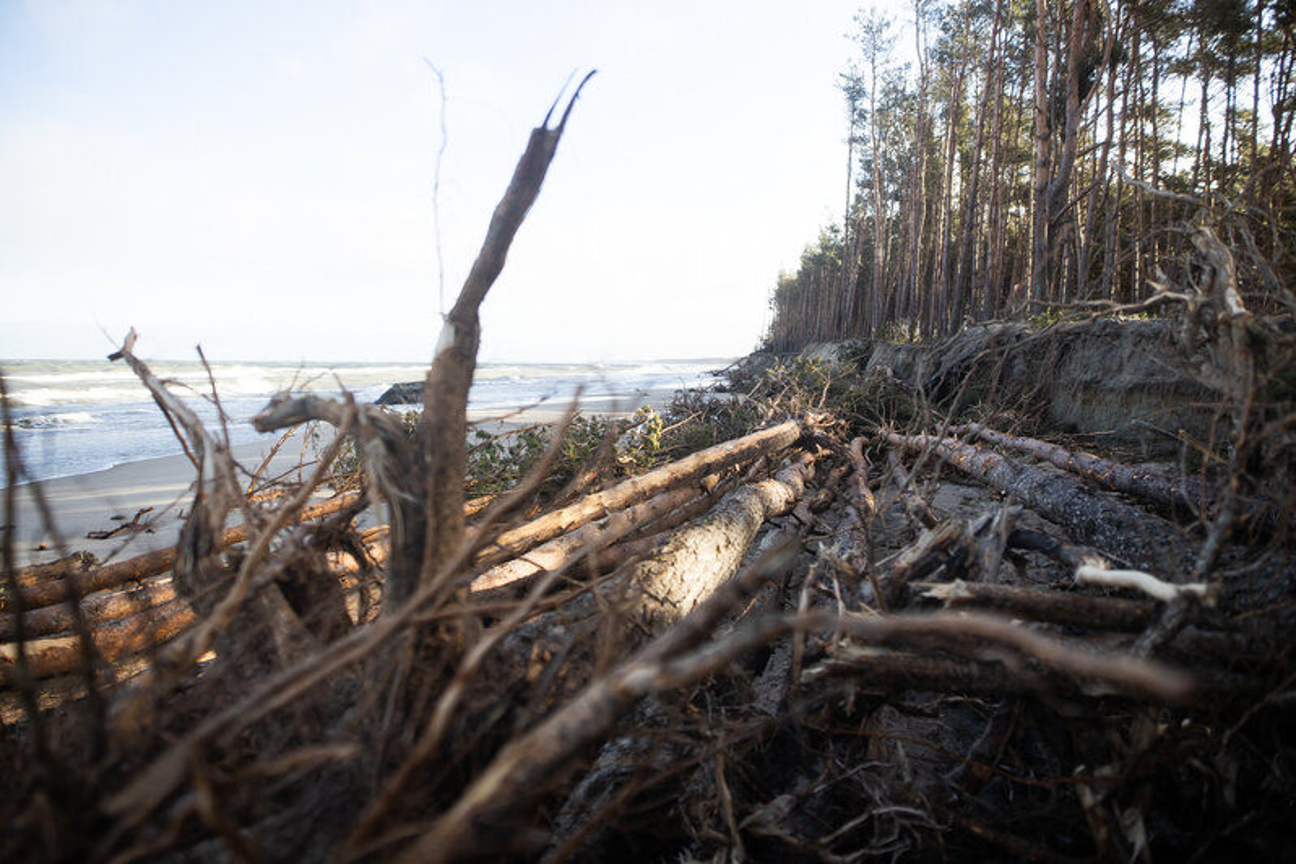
Comparing the fallen log at x=645, y=489 with the surface at x=1278, y=639, the nearer to the camera is the surface at x=1278, y=639.
Comparing the surface at x=1235, y=655 with the surface at x=928, y=564, the nearer to the camera is the surface at x=1235, y=655.
The distance between the lens and the surface at x=423, y=525 is 2.38 m.
Taking depth into account, the fallen log at x=645, y=489 and the surface at x=1235, y=655 are 3.37 m apart.
